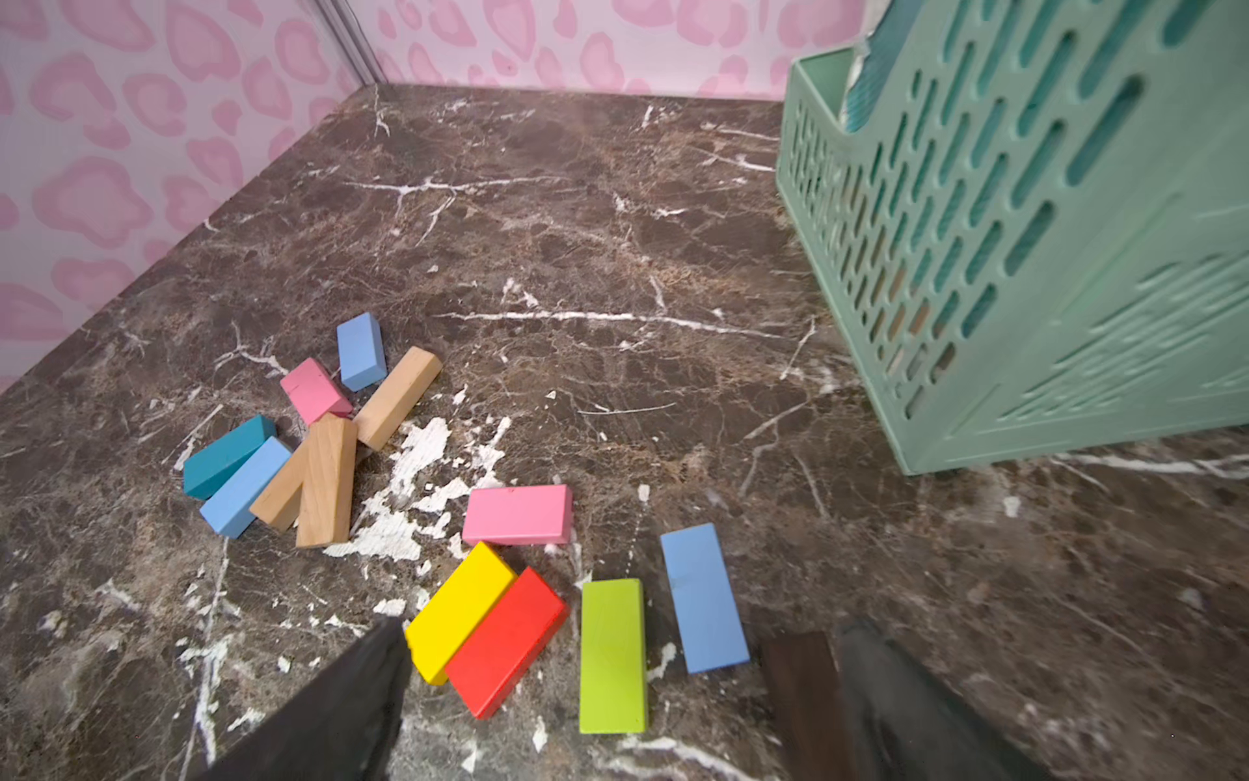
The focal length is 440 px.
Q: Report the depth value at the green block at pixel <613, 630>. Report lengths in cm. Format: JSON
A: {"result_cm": 21.5}
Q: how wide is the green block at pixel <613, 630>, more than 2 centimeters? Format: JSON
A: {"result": true}
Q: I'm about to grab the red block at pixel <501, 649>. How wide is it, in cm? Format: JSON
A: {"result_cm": 3.3}
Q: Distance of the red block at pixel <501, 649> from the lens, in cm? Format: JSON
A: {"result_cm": 22.1}
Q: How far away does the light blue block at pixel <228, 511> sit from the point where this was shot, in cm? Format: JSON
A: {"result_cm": 29.2}
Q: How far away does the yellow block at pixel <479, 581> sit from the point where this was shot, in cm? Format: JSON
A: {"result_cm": 23.9}
